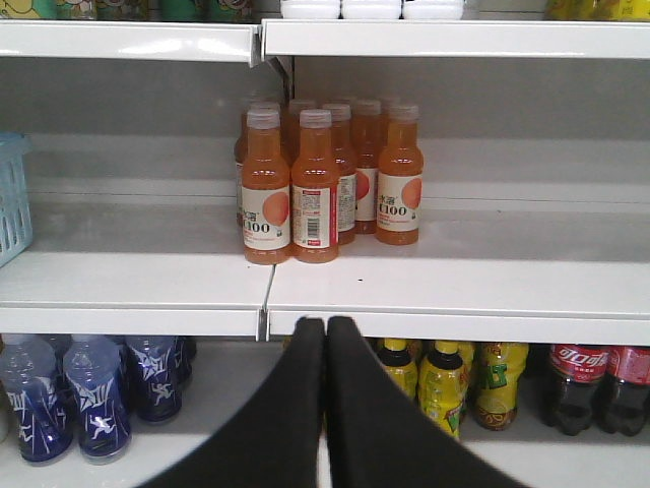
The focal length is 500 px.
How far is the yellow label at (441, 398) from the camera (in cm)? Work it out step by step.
True size ≈ 5.9 cm
Edge pixels: (418, 395), (462, 401)
Apparent size = √((462 − 418)² + (401 − 395)²) = 44 px
Distance from the camera = focal length × true size / apparent size = 500 × 5.9 / 44 = 67.0 cm
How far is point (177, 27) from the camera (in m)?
0.455
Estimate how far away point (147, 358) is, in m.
0.759
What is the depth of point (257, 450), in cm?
6.6
